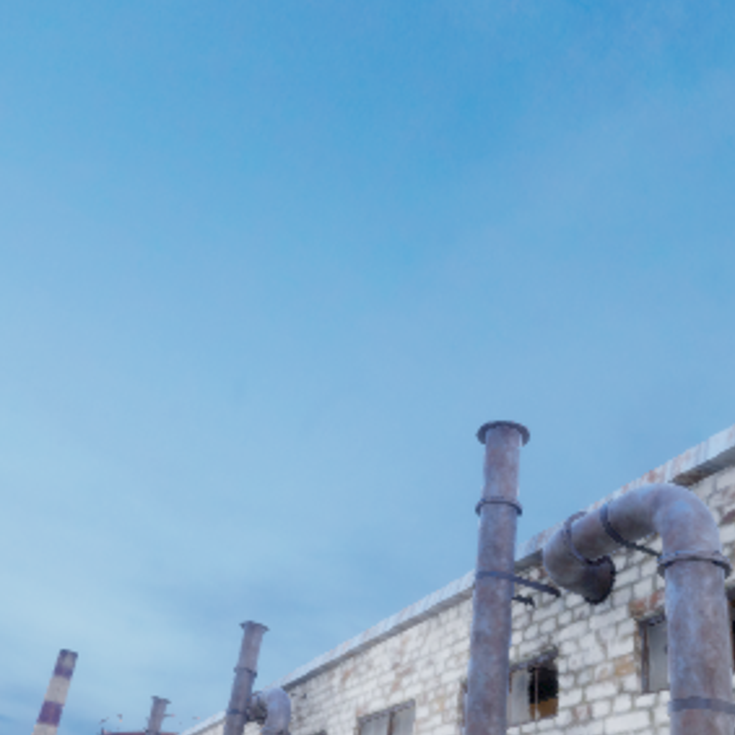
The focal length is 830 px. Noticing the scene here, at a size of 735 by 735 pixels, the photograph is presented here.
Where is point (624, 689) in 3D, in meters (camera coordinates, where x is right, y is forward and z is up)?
(3.34, 10.39, -4.25)

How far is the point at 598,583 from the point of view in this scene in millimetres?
11456

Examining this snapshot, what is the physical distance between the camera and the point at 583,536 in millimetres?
10443

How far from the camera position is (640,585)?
1095 cm

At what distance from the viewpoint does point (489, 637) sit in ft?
38.4

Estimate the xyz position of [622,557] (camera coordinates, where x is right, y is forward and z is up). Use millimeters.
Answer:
(3568, 11533, -2755)

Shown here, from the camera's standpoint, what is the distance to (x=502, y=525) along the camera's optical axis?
503 inches

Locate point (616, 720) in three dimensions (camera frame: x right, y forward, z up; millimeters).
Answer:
(3226, 10289, -4628)

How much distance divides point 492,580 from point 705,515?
4.04 metres

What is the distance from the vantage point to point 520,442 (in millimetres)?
13957

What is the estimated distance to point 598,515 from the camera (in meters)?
10.3

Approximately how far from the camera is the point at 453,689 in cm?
1427

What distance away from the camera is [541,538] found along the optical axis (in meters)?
13.1
